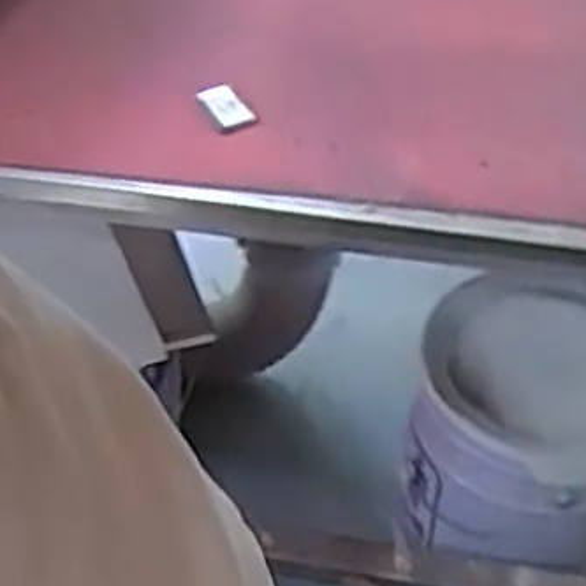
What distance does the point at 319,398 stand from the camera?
6.308ft

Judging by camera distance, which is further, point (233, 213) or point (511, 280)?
point (511, 280)

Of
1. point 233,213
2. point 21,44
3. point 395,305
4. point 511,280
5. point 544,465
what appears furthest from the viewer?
point 395,305

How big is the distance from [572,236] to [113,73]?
1.475 feet

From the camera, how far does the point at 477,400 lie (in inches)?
51.67

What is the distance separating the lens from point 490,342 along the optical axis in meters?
1.396

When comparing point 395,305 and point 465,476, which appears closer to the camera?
point 465,476

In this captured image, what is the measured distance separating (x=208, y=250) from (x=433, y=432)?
21.11 inches

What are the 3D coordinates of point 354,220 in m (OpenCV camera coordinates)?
(0.049, -0.058, 0.944)

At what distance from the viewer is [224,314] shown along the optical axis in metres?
1.722

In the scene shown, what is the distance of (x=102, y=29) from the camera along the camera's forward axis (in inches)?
44.83

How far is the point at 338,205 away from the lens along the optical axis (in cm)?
94.5

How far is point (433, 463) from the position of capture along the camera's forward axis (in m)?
1.334

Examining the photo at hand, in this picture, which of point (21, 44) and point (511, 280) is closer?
point (21, 44)

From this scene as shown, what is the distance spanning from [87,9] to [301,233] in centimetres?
34.2

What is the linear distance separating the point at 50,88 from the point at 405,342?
87.8 centimetres

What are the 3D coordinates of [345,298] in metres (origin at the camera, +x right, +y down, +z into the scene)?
(0.082, 0.010, 1.809)

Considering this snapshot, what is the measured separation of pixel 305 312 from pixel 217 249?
0.176 metres

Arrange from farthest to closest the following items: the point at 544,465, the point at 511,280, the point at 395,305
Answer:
the point at 395,305 > the point at 511,280 > the point at 544,465

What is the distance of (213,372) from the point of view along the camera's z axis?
67.57 inches

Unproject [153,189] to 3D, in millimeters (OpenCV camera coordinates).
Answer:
(-114, -85, 939)

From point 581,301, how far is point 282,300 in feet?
1.468

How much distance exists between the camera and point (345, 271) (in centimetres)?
175.3
